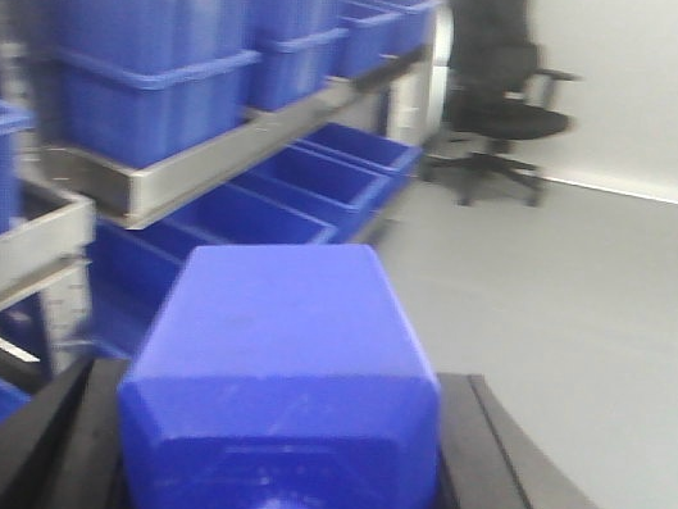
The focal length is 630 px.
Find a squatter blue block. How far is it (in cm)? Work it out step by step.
Pixel: (281, 391)
Edge pixels: (122, 426), (436, 426)
Size in pixels = 436 − 122 = 314 px
Actual size ≈ 4.2 cm
Depth = focal length × actual size ÷ size in pixels = 630 × 4.2 ÷ 314 = 8.4 cm
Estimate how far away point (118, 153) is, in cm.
101.5
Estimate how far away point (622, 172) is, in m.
3.140
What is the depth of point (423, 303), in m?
2.182
